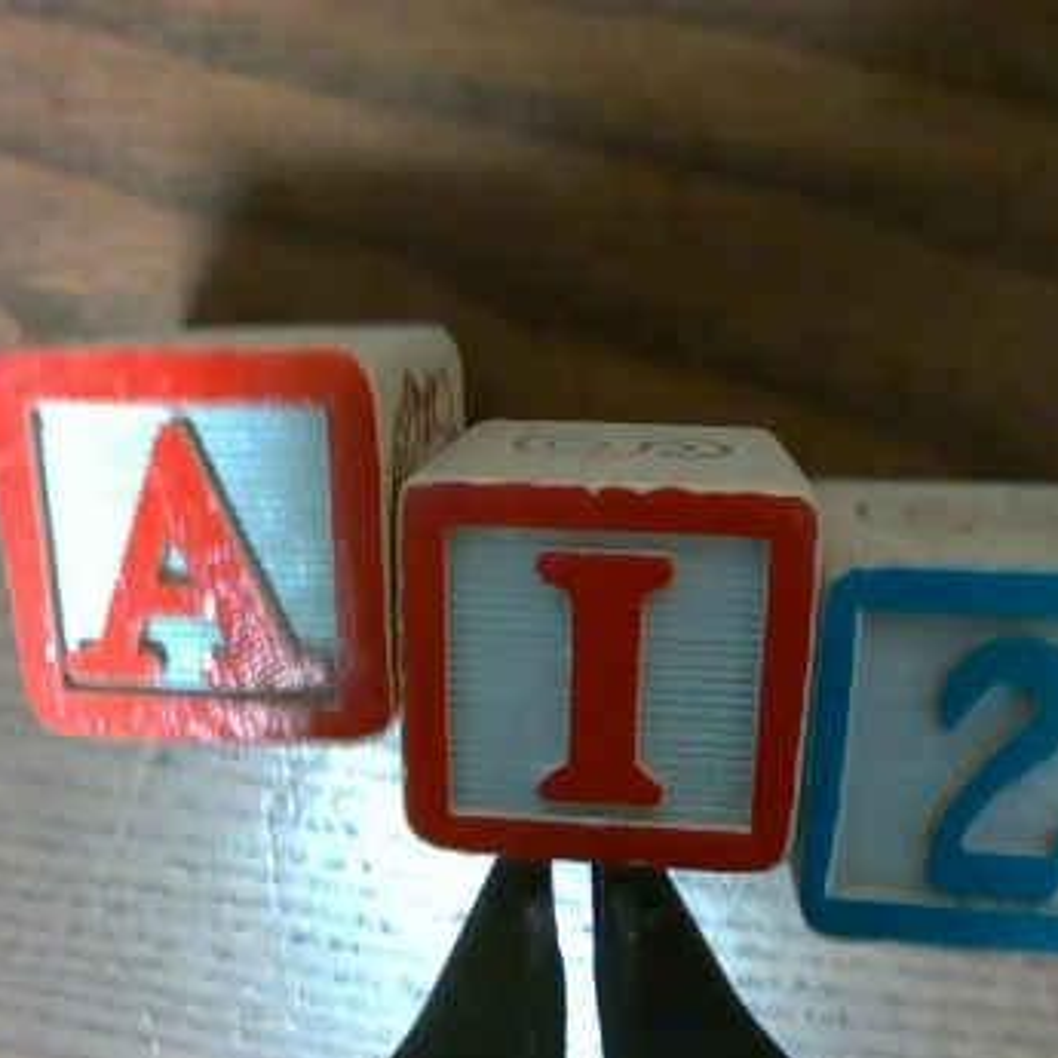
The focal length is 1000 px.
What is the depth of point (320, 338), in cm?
7.8
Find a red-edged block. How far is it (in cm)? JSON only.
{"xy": [605, 541], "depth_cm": 6.9}
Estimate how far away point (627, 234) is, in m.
0.093
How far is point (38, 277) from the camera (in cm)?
10.0
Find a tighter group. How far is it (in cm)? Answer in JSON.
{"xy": [660, 614], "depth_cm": 7.0}
